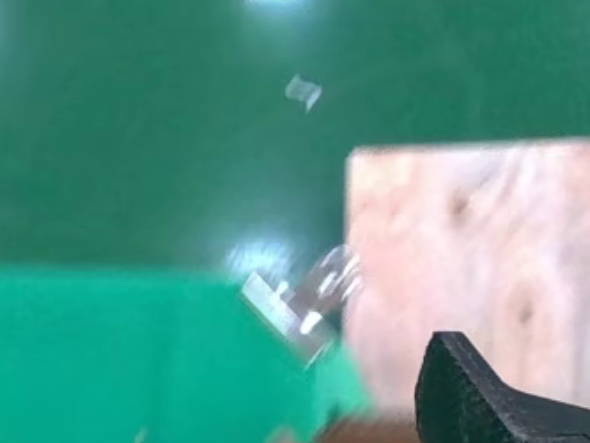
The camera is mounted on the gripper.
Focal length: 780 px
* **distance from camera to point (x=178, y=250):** 55.8 cm.
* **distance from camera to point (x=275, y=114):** 59.1 cm.
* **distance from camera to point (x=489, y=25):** 60.0 cm.
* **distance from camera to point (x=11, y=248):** 57.1 cm.
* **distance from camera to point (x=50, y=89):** 62.6 cm.
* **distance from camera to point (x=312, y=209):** 55.9 cm.
